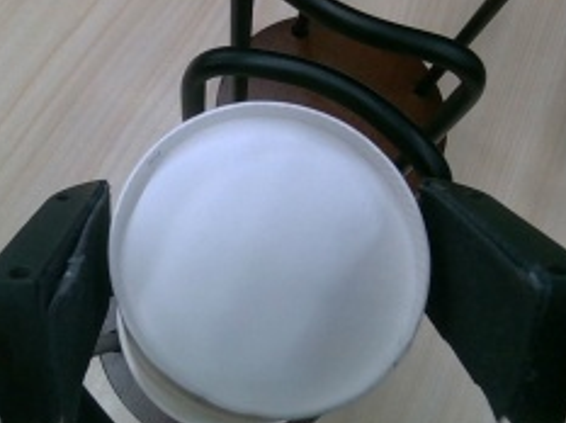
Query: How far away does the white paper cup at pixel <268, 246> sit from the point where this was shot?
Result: It's 8.1 cm away.
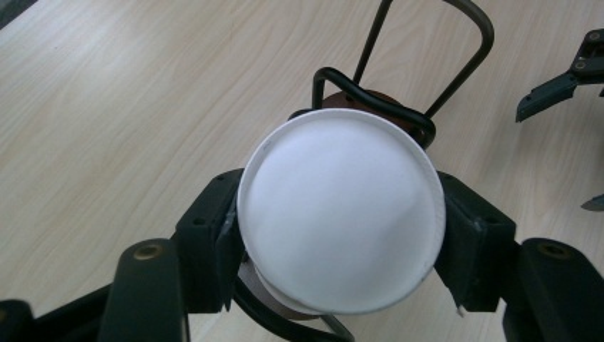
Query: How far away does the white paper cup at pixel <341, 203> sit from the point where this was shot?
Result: It's 7.9 cm away.
